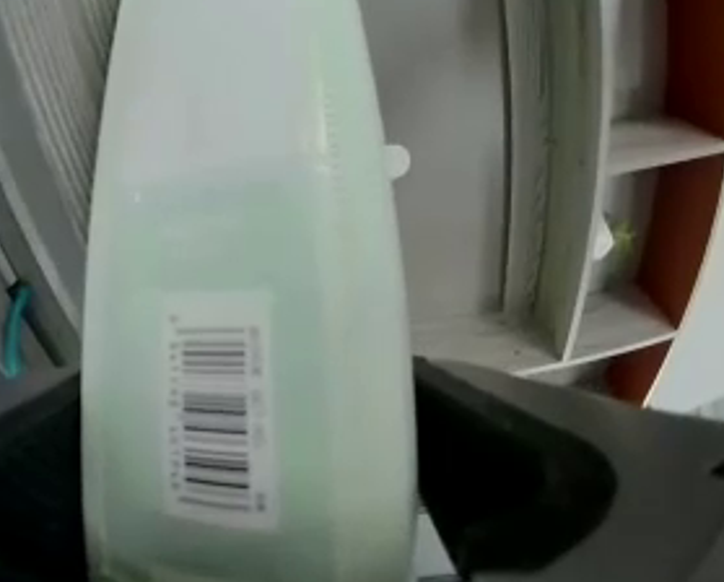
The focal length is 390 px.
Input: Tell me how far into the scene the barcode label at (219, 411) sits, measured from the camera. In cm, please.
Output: 7.7 cm
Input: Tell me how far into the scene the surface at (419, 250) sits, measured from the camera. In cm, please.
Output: 62.2 cm
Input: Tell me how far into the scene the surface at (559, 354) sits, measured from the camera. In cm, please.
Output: 61.1 cm
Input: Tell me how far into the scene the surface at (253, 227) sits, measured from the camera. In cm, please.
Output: 7.7 cm
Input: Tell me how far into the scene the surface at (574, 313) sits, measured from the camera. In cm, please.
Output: 54.8 cm
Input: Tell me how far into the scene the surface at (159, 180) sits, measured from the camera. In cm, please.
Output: 7.6 cm
